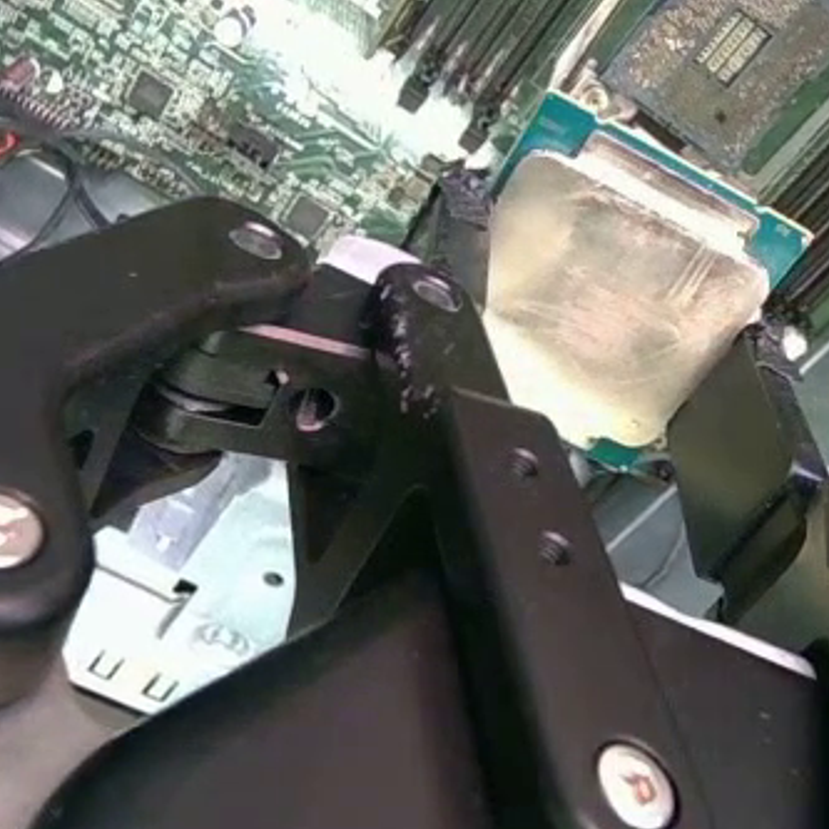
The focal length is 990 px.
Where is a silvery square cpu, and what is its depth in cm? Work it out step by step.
Location: (626, 290)
Opposite edges: (491, 216), (721, 355)
Size in pixels = √((721 - 491)² + (355 - 216)²) = 269 px
Real size ≈ 4.1 cm
Distance from the camera = focal length × real size / size in pixels = 990 × 4.1 / 269 = 15.1 cm
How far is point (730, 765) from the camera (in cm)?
7.7
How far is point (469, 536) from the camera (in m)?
0.077
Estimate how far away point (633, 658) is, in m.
0.072
